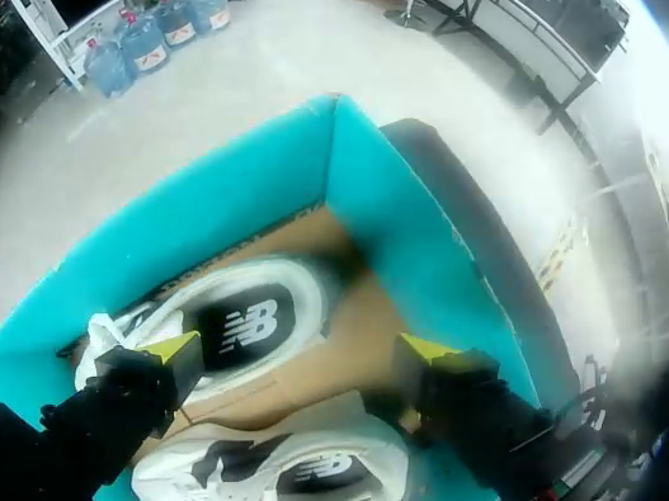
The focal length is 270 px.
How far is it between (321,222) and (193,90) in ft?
4.98

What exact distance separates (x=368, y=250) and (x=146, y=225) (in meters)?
0.18

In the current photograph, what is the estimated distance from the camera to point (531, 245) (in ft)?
3.93

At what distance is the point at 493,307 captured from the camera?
12.2 centimetres

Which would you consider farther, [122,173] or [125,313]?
[122,173]

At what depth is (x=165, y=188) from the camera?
0.11 meters

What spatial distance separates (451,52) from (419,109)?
2.851 ft

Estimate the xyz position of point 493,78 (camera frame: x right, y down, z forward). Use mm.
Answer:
(1285, -1290, 1483)

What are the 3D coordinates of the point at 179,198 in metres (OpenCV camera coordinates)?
(-0.085, -0.029, 0.128)

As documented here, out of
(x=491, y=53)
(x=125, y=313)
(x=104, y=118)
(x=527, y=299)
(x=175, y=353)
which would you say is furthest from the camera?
(x=491, y=53)

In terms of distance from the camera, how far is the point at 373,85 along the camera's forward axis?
1.32 metres

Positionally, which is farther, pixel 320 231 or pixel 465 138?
pixel 465 138

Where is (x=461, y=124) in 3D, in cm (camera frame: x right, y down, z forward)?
(76.4, -71.3, 131.8)

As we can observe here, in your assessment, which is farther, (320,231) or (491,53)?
(491,53)

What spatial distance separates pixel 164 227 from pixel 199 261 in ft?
0.31

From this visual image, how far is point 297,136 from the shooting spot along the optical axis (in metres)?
0.15

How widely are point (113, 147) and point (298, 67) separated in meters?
1.21

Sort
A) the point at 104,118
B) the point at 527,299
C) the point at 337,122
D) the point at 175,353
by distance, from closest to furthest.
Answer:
the point at 175,353
the point at 337,122
the point at 527,299
the point at 104,118

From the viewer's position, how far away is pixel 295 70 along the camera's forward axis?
1.29 meters

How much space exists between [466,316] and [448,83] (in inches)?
71.73

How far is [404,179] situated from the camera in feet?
0.45

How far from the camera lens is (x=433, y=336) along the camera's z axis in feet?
0.68

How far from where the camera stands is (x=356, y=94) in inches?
50.64
